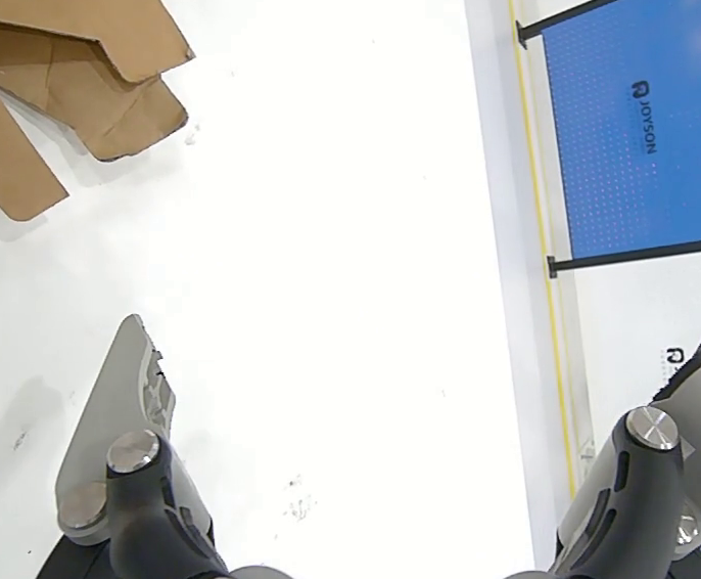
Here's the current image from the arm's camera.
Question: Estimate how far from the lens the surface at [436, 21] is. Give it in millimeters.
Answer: Maybe 446 mm.

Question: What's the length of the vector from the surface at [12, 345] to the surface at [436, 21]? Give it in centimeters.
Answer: Estimated: 42.0 cm.

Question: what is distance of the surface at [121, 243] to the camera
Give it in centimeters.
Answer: About 21.0 cm.

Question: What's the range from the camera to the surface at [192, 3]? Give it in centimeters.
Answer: Roughly 24.9 cm.

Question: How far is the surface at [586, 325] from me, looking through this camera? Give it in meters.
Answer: Estimated at 2.754 m.

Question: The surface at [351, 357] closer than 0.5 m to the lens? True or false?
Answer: true

